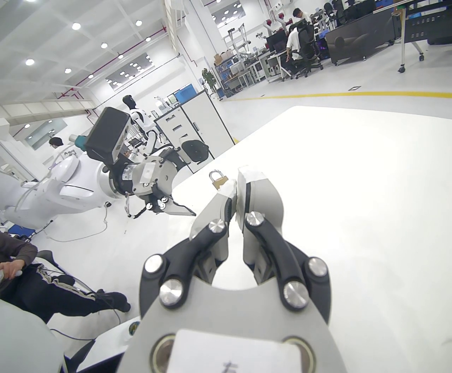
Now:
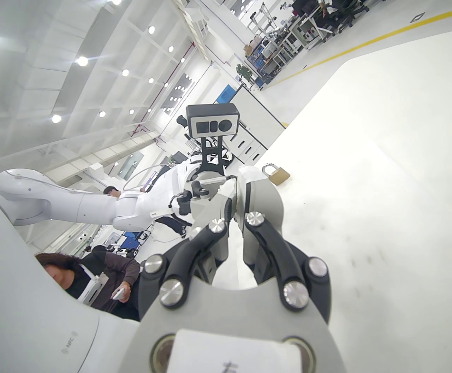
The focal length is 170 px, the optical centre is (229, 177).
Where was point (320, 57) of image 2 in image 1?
[274, 92]
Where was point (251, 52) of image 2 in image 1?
[220, 63]
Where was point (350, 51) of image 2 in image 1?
[297, 96]
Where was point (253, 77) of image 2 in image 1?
[216, 86]
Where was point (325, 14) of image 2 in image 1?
[288, 59]
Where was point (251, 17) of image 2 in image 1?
[229, 31]
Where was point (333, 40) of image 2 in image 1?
[290, 82]
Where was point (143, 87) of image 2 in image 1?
[91, 48]
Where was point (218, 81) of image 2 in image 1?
[180, 76]
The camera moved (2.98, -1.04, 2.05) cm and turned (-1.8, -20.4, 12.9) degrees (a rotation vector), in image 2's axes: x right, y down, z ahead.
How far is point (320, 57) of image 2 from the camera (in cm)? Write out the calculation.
Same point in image 1: (274, 92)
Lens distortion: small
With the camera's turn undone = (274, 92) rotated by (1.8, 20.4, -12.9) degrees = (323, 54)
Shift in x = 323 - 320 = 3 px, too small to triangulate
Depth ≈ 335.5 cm
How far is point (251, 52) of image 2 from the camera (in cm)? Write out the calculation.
Same point in image 1: (220, 63)
Lens distortion: small
With the camera's turn undone = (220, 63) rotated by (1.8, 20.4, -12.9) degrees = (254, 51)
Shift in x = 254 - 251 = 3 px, too small to triangulate
Depth ≈ 504.5 cm
